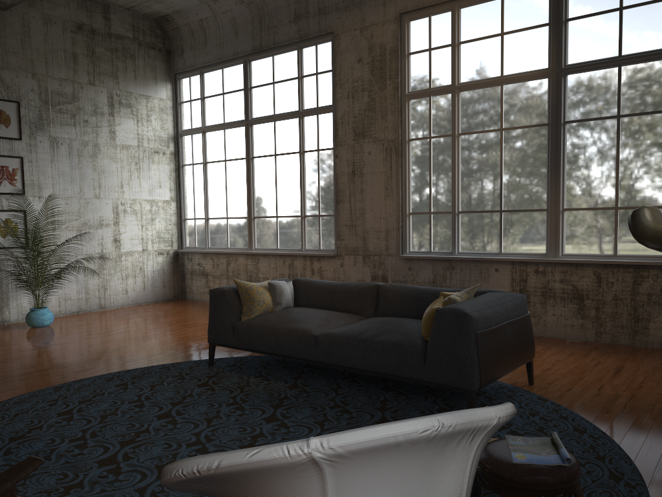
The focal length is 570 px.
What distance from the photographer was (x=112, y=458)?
3.62 metres

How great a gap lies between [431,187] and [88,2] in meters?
6.59

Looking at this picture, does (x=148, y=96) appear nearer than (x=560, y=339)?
No

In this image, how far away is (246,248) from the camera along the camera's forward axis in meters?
10.2

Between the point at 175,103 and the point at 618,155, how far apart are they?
7.94 metres

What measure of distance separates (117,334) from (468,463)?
7.08 m

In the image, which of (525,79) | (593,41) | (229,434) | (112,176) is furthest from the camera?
(112,176)

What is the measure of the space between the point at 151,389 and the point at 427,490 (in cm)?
422

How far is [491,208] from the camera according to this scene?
24.5 ft

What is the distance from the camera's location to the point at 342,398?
4762 mm

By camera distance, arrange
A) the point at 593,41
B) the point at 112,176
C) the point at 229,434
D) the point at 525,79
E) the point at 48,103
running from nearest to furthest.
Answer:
the point at 229,434 → the point at 593,41 → the point at 525,79 → the point at 48,103 → the point at 112,176

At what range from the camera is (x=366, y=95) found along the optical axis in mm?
8414

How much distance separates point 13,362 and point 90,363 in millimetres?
887

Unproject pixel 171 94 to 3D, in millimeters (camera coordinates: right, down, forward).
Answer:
(-3059, -3302, 10998)

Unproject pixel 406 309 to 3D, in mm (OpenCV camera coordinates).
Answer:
(702, 397, 5337)

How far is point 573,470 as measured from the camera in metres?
2.31

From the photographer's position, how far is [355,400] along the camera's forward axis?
4.71 metres

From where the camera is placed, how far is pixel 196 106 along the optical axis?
10.7 meters

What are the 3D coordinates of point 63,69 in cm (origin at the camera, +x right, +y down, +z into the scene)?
(-434, -320, 928)

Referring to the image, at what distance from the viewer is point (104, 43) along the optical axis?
9.84m

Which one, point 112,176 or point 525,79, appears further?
point 112,176

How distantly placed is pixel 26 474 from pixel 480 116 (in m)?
6.75

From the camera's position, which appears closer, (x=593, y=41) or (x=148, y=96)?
(x=593, y=41)
